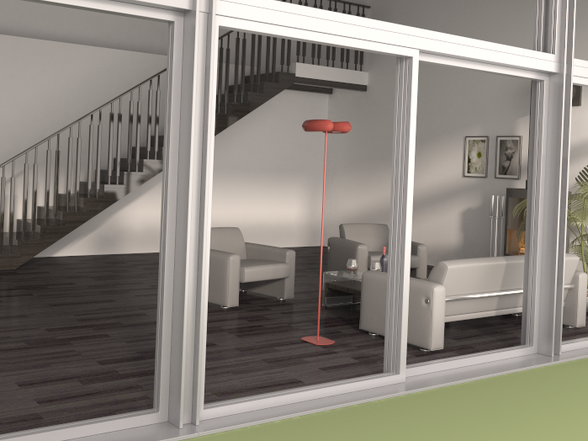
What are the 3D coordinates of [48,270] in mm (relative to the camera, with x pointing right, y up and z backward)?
(-3020, -615, -9110)

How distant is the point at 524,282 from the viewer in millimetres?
6126

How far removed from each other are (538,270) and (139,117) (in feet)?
19.3

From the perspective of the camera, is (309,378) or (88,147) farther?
(88,147)

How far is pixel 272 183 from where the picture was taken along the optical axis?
41.1ft

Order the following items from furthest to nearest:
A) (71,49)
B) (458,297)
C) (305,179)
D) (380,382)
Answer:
(305,179) > (71,49) > (458,297) > (380,382)

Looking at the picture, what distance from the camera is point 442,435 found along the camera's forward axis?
416cm

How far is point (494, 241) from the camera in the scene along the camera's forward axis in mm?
10369

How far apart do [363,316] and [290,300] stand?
153 cm

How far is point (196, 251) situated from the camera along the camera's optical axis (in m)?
3.99

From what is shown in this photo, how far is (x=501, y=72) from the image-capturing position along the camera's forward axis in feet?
18.1

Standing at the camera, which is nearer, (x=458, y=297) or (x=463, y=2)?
(x=458, y=297)

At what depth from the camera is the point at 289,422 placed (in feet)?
13.8

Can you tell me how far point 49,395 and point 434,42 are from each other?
3308 mm

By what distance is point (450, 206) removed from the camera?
10968mm

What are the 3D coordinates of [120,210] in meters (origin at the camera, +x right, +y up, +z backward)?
(-2.56, 0.14, -10.92)

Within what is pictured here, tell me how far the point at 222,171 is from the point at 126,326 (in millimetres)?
5860

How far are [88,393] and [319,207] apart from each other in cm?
892

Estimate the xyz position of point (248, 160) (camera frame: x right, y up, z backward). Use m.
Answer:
(-0.75, 0.99, -12.21)

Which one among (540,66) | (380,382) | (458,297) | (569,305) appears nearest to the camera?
(380,382)

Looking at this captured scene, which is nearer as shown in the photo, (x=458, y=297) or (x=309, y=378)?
(x=309, y=378)

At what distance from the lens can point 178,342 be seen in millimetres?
3977

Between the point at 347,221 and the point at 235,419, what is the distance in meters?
8.75
